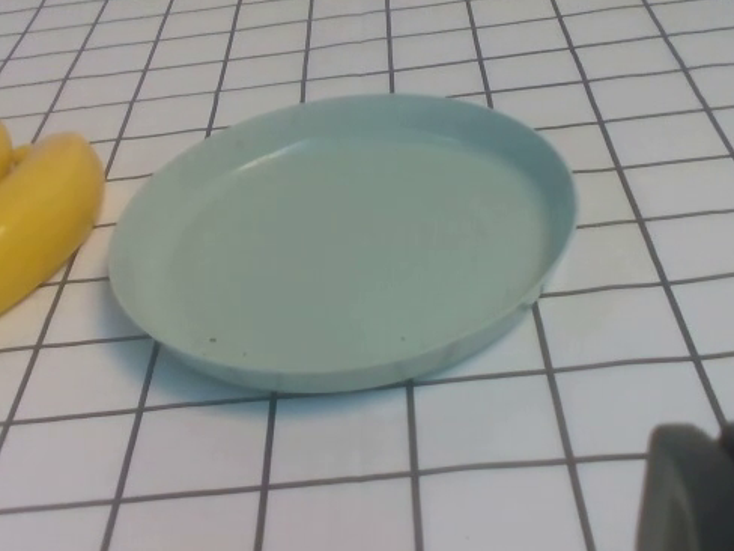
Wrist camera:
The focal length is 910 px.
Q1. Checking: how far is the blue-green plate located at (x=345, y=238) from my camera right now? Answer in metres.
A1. 0.401

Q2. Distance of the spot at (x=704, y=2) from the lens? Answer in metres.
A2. 0.543

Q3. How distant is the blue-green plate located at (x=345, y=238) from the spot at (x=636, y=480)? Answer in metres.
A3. 0.169

